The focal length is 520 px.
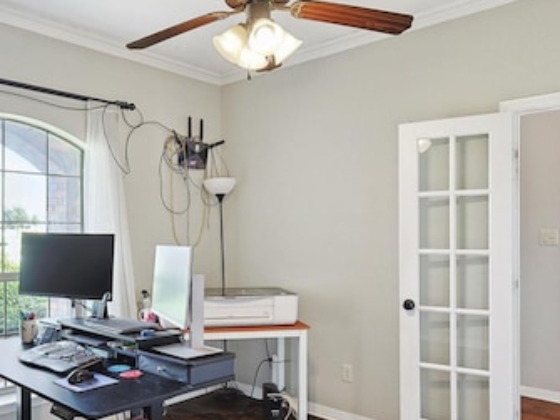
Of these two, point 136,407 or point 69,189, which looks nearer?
point 136,407

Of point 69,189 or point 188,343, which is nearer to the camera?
point 188,343

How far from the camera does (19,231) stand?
315 cm

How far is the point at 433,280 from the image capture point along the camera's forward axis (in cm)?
332

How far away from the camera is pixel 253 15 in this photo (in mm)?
1950

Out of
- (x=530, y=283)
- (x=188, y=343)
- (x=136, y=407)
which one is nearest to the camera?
(x=136, y=407)

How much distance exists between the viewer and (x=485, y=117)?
3.12 metres

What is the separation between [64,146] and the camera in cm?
341

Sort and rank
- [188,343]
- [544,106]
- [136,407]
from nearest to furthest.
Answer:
[136,407], [188,343], [544,106]

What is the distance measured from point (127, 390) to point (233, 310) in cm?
157

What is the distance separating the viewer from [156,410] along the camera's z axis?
1.92m

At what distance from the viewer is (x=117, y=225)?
3441 mm

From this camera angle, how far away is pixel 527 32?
3.09m

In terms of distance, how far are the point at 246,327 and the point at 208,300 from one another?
0.32 meters

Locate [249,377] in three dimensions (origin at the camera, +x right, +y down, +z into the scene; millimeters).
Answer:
(-260, 1377, 4221)

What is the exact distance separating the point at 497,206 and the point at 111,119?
2479 mm

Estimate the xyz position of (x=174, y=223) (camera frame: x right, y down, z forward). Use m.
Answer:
(-0.84, 0.11, 4.01)

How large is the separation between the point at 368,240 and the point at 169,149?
163cm

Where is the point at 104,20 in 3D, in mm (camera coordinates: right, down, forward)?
(-1115, -1189, 3215)

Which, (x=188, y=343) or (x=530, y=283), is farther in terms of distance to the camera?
(x=530, y=283)

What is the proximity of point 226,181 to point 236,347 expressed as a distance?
138cm

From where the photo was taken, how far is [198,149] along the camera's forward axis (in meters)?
4.19

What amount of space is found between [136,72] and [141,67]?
0.06 meters
